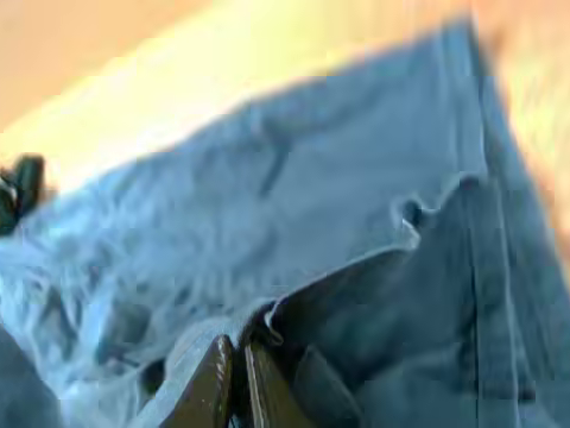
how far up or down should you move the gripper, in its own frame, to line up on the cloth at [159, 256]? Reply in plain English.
The gripper's vertical error to the cloth at [159, 256], expressed in its own frame, is 71 millimetres down.
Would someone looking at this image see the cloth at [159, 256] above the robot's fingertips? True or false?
True.
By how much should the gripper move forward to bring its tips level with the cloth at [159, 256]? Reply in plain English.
The axial distance from the jaws to the cloth at [159, 256] is 165 millimetres.
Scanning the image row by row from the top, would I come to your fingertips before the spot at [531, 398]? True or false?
True.
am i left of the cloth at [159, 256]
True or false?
false
